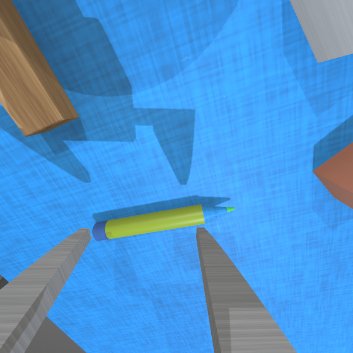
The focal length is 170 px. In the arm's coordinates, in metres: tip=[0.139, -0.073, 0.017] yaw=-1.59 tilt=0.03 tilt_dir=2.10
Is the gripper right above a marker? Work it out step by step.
Marker: at (157, 221)
Where the gripper would land: (151, 201)
Gap right in the picture ≈ 0.007 m
Gap up in the picture ≈ -0.011 m
Picture right, in the arm's axes = (cos(yaw), sin(yaw)) = (cos(-1.59), sin(-1.59)) = (-0.019, -1.000)
Picture up, in the arm's axes = (-sin(yaw), cos(yaw)) = (1.000, -0.019)
Move = gap right · picture right + gap up · picture up = 0.007 · (-0.019, -1.000) + (-0.011) · (1.000, -0.019) = (-0.011, -0.007) m
Goal = tip + move = (0.139, -0.073) + (-0.011, -0.007) = (0.128, -0.080) m
Length of the move = √((-0.011)² + (-0.007)²) = 0.013 m
Lined up (within 0.02 m)? 0.013 < 0.02, so yes
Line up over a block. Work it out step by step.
Block: at (28, 79)
Where the gripper would land: (151, 201)
Gap right in the picture ≈ -0.067 m
Gap up in the picture ≈ 0.104 m
Picture right, in the arm's axes = (cos(yaw), sin(yaw)) = (cos(-1.59), sin(-1.59)) = (-0.019, -1.000)
Picture up, in the arm's axes = (-sin(yaw), cos(yaw)) = (1.000, -0.019)
Move = gap right · picture right + gap up · picture up = -0.067 · (-0.019, -1.000) + 0.104 · (1.000, -0.019) = (0.105, 0.065) m
Goal = tip + move = (0.139, -0.073) + (0.105, 0.065) = (0.244, -0.008) m
Length of the move = √(0.105² + 0.065²) = 0.123 m
Already lined up (within 0.02 m)? 0.123 ≥ 0.02, so no
